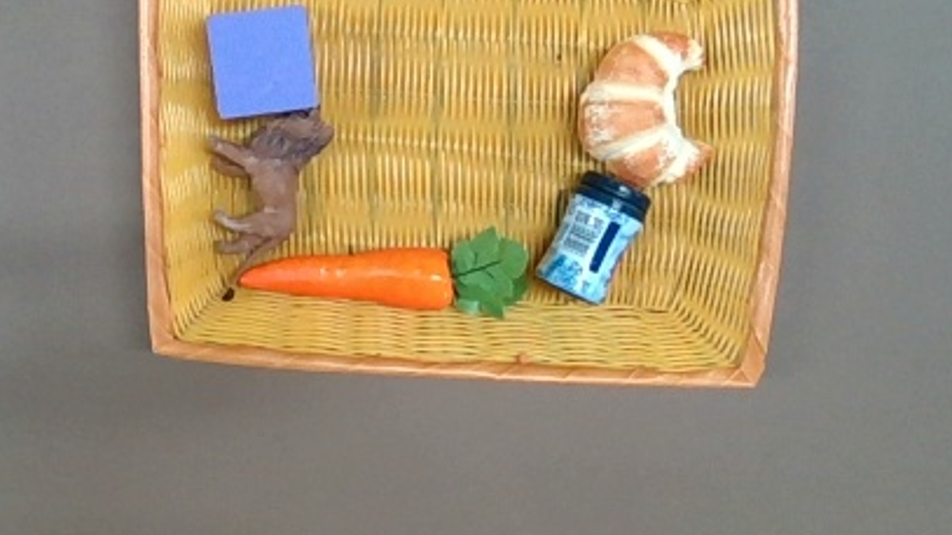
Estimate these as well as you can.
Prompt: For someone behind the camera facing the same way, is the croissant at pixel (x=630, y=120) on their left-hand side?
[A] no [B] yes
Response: A

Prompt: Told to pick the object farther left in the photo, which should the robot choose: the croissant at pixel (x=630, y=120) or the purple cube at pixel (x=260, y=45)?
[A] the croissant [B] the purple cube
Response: B

